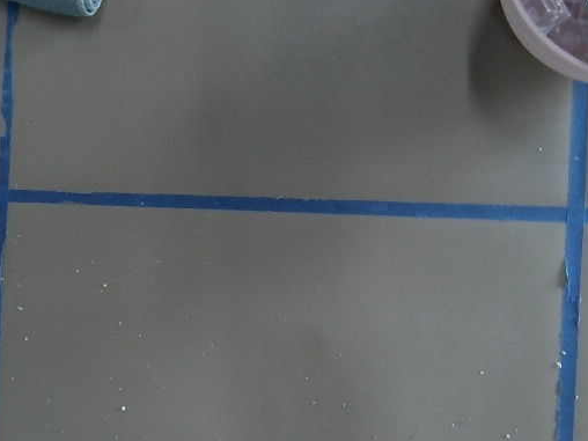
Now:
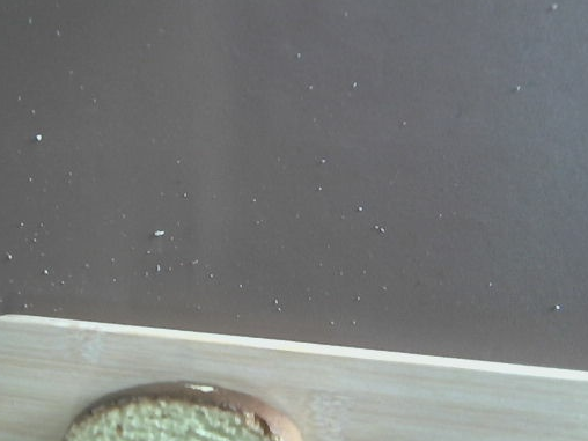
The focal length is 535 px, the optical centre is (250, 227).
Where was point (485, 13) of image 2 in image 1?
[434, 375]
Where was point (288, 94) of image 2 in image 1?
[297, 411]
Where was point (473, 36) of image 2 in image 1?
[425, 390]
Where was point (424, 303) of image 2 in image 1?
out of view
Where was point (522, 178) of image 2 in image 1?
out of view
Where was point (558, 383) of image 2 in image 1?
out of view
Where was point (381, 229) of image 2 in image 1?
out of view
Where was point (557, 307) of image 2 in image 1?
out of view
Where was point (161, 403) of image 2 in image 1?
out of view
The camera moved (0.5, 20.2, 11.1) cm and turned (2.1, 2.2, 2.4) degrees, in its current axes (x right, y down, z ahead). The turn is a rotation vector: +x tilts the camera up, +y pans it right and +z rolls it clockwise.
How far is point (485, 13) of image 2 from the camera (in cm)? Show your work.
In image 1: (434, 375)
Lens distortion: small
Without the rotation = (434, 375) rotated by (-2.1, -2.2, -2.4) degrees = (420, 387)
Parallax in y = 387 - 13 = 374 px
Pixels from centre = 387 - 227 = 160 px
Depth = (focal length * move down - pixels from centre * move ahead) / parallax = (535 * 20.2 - 160 * 11.1) / 374 = (10807 - 1776) / 374 = 9031 / 374 = 24.1 cm
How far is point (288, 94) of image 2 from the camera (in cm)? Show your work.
In image 1: (297, 411)
Lens distortion: small
Without the rotation = (297, 411) rotated by (-2.1, -2.2, -2.4) degrees = (285, 431)
Parallax in y = 431 - 94 = 337 px
Pixels from centre = 431 - 227 = 204 px
Depth = (focal length * move down - pixels from centre * move ahead) / parallax = (535 * 20.2 - 204 * 11.1) / 337 = (10807 - 2264.4) / 337 = 8542.6 / 337 = 25.3 cm
